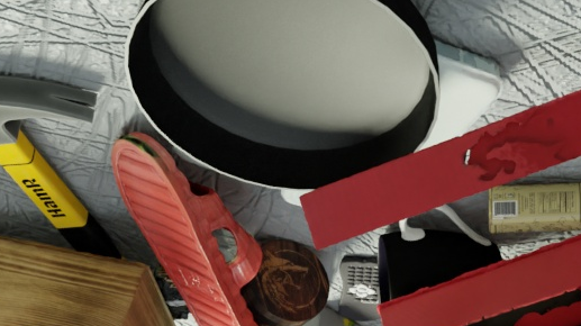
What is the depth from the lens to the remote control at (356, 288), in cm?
101.1
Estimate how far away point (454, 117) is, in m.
0.737
